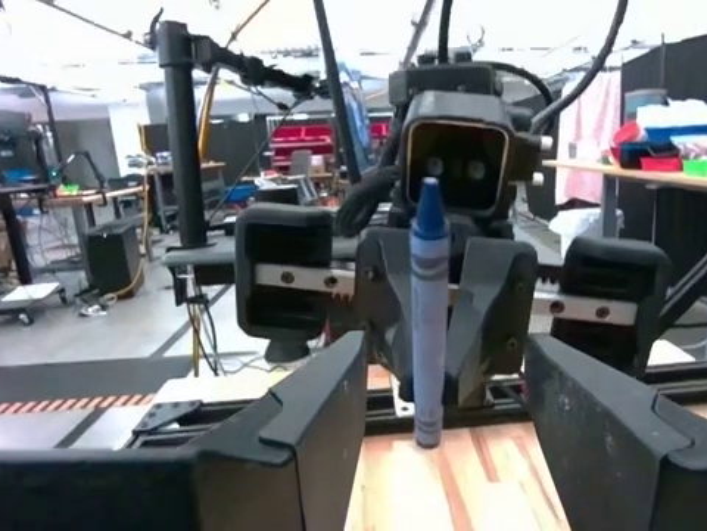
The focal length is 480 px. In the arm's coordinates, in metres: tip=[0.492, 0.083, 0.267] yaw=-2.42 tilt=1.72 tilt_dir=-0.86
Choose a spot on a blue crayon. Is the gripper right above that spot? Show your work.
Blue crayon: at (427, 295)
Where the gripper would land: (448, 353)
Error right in the picture ≈ -0.005 m
Error up in the picture ≈ 0.004 m
Picture right, in the arm's axes = (cos(yaw), sin(yaw)) = (cos(-2.42), sin(-2.42)) = (-0.751, -0.661)
Picture up, in the arm's axes = (-sin(yaw), cos(yaw)) = (0.661, -0.751)
Move = error right × picture right + error up × picture up = -0.005 × (-0.751, -0.661) + 0.004 × (0.661, -0.751) = (0.006, 0.000) m
Goal = tip + move = (0.492, 0.083) + (0.006, 0.000) = (0.498, 0.083) m
Distance to move = √(0.006² + 0.000²) = 0.006 m
Lined up (within 0.02 m)? 0.006 < 0.02, so yes
